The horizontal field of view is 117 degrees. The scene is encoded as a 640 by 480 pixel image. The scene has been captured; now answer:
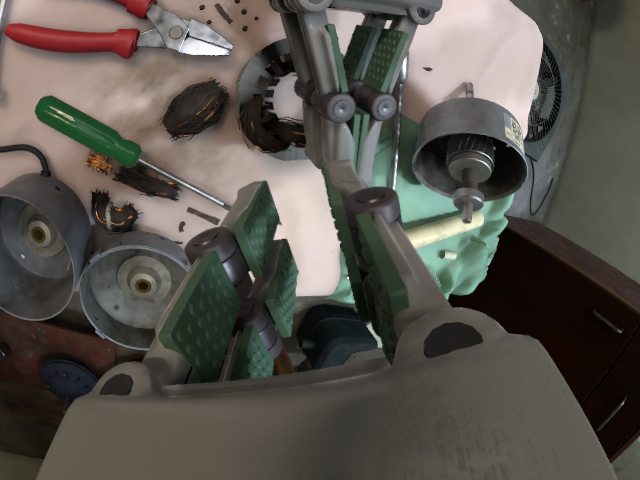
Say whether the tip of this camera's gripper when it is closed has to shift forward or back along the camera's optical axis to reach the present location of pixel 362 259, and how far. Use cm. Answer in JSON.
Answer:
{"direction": "back", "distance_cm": 3.8}

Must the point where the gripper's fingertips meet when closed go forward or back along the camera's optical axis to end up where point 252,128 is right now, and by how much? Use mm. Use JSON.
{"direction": "forward", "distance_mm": 70}

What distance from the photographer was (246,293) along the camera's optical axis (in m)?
0.097

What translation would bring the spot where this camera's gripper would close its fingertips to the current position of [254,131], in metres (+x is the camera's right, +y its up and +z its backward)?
(-0.039, 0.073, -0.070)

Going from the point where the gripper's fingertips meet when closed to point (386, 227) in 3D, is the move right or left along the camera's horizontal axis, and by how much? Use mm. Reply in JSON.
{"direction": "right", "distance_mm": 20}

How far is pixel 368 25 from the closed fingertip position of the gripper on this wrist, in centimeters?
12.9

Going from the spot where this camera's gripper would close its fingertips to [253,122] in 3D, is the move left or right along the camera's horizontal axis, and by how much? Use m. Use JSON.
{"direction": "left", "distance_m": 0.040}

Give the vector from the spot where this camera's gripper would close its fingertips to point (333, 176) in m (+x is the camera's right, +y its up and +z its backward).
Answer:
(0.009, 0.023, 0.019)

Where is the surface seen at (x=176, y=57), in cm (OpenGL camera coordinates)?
(-10.5, 13.4, -18.6)

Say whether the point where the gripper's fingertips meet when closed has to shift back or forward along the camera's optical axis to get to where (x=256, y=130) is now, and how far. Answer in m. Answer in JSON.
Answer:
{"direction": "forward", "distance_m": 0.070}

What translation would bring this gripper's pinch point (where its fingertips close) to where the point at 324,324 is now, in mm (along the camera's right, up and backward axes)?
(18, -242, -748)

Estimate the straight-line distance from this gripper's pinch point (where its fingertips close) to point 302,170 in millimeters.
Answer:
151

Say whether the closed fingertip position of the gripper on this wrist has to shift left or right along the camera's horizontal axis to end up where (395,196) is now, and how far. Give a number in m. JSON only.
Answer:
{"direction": "right", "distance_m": 0.025}

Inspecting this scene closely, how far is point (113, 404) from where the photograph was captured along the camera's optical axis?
0.038 metres

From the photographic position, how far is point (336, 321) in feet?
2.929

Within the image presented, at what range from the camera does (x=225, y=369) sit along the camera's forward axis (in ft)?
0.295

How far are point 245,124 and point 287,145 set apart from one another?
35 millimetres

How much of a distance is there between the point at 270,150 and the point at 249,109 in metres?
0.033

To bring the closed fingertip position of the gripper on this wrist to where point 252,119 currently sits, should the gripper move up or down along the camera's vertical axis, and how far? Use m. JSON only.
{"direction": "up", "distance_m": 0.080}
